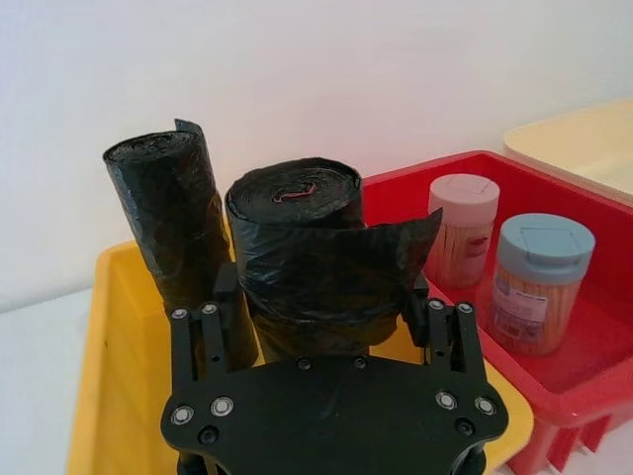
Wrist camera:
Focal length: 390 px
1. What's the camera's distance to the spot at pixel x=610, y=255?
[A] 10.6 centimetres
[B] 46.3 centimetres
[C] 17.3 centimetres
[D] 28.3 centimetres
D
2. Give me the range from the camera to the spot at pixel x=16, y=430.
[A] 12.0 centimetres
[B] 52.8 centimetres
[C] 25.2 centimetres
C
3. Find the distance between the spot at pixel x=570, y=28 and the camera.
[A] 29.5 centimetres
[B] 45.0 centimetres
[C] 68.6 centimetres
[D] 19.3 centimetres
B
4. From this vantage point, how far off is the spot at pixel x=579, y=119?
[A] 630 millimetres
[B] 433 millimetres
B
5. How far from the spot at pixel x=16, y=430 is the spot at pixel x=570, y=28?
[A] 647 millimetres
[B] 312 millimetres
A
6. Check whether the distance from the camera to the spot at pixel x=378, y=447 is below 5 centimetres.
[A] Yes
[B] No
B
